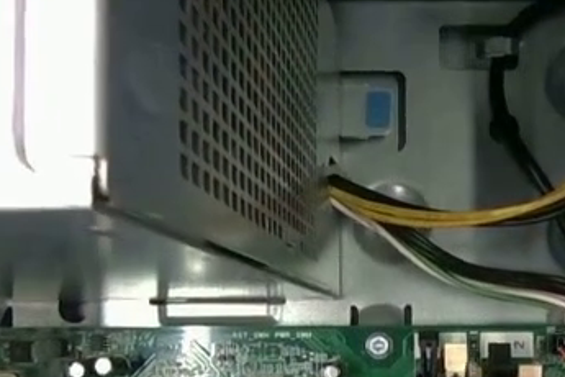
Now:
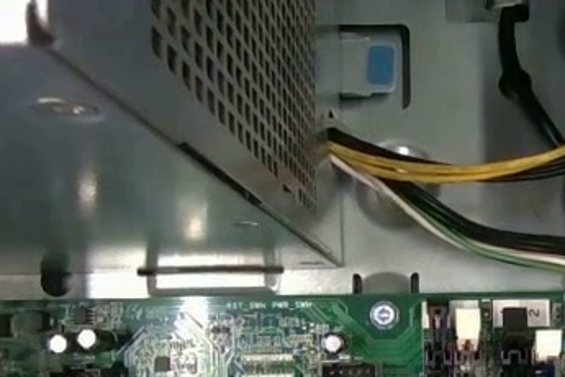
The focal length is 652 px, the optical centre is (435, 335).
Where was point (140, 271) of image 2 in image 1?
[151, 300]
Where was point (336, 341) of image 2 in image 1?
[334, 371]
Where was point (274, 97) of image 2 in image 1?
[279, 166]
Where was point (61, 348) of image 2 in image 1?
[79, 374]
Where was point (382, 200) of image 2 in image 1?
[378, 238]
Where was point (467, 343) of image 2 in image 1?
[455, 375]
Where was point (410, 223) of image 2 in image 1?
[404, 259]
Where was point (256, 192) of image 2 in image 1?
[262, 259]
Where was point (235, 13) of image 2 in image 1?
[246, 108]
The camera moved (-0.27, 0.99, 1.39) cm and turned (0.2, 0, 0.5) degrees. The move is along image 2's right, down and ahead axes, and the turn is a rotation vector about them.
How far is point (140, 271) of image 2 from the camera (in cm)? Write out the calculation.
Same point in image 1: (151, 300)
Lens distortion: small
Without the rotation = (151, 300) rotated by (-0.2, 0, -0.5) degrees = (151, 305)
Disparity in y = 305 - 271 = 34 px
Pixels from centre = 305 - 335 = -30 px
Depth = (focal length × move down - pixels from centre × move ahead) / disparity = (652 × 0.99 - (-30) × 1.39) / 34 = (645.48 - (-41.7)) / 34 = 687.18 / 34 = 20.2 cm
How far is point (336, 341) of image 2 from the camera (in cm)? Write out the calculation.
Same point in image 1: (334, 371)
Lens distortion: small
Without the rotation = (334, 371) rotated by (-0.2, 0, -0.5) degrees = (334, 374)
Disparity in y = 374 - 341 = 33 px
Pixels from centre = 374 - 335 = 39 px
Depth = (focal length × move down - pixels from centre × move ahead) / disparity = (652 × 0.99 - 39 × 1.39) / 33 = (645.48 - 54.21) / 33 = 591.27 / 33 = 17.9 cm
